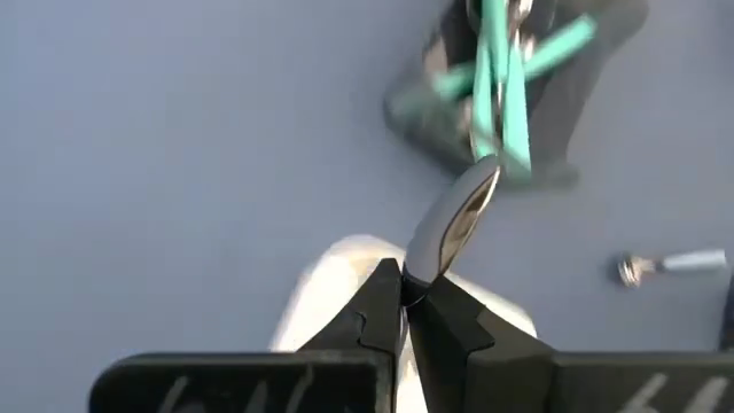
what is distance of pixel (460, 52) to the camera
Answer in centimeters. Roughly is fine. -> Approximately 32 cm
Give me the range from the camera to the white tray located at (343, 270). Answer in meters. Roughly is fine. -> Approximately 0.19 m
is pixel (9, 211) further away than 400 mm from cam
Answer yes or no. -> No
